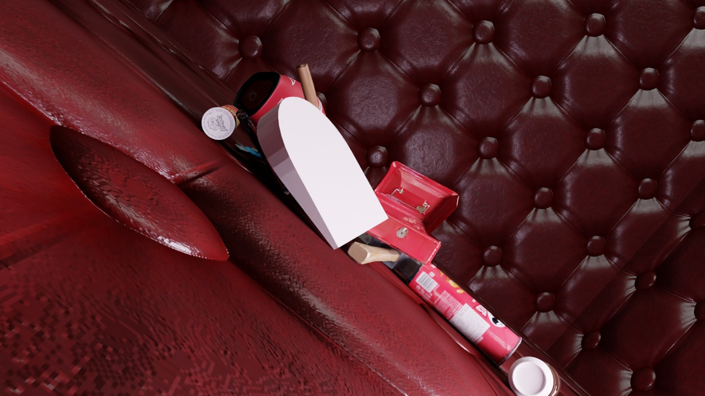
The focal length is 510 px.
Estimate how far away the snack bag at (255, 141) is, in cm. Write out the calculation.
Opposite edges: (238, 109), (289, 194)
Real size parallel to the image plane ≈ 17.0 cm
Size in the image = √((289 − 238)² + (194 − 109)²) = 99 px
Distance from the camera = focal length × real size / size in the image = 510 × 17.0 / 99 = 87.6 cm
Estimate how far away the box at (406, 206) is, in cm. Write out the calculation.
Opposite edges: (374, 189), (441, 223)
Real size parallel to the image plane ≈ 14.8 cm
Size in the image = √((441 − 374)² + (223 − 189)²) = 75 px
Distance from the camera = focal length × real size / size in the image = 510 × 14.8 / 75 = 100.6 cm
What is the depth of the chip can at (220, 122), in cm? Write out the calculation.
Opposite edges: (201, 122), (239, 122)
Real size parallel to the image plane ≈ 6.9 cm
Size in the image = 239 − 201 = 38 px
Distance from the camera = focal length × real size / size in the image = 510 × 6.9 / 38 = 92.6 cm
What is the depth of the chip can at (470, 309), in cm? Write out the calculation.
Opposite edges: (417, 270), (512, 354)
Real size parallel to the image plane ≈ 25.0 cm
Size in the image = √((512 − 417)² + (354 − 270)²) = 127 px
Distance from the camera = focal length × real size / size in the image = 510 × 25.0 / 127 = 100.4 cm
